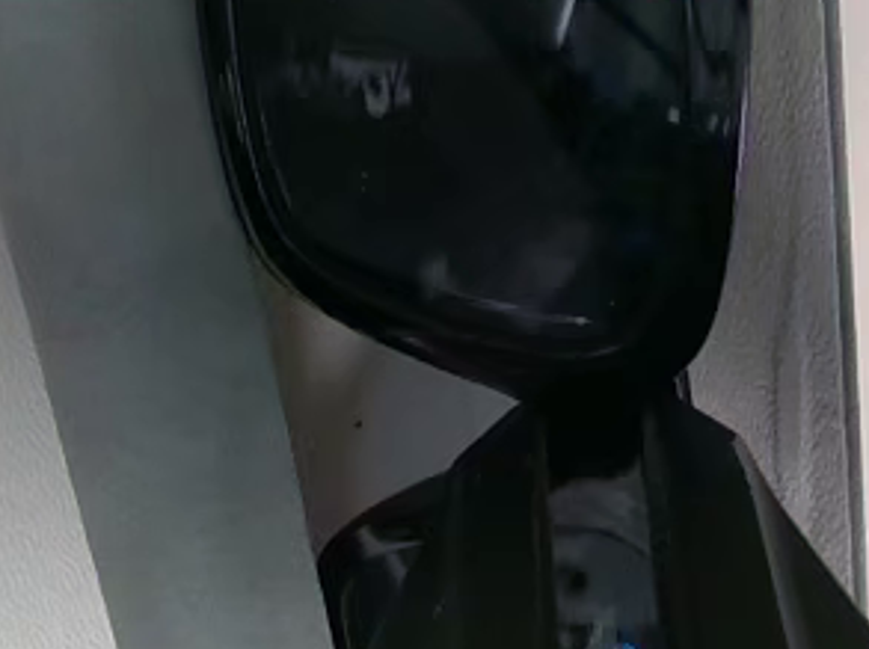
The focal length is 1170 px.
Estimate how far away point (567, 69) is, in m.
0.111
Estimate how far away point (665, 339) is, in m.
0.118
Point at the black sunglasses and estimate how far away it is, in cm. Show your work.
Location: (473, 54)
Edge pixels: (203, 34), (748, 34)
Span in pixels = 748 - 203 = 545 px
Physical span ~ 5.3 cm
Depth = focal length * physical span / span in pixels = 1170 * 5.3 / 545 = 11.4 cm
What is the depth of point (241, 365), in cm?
12.8
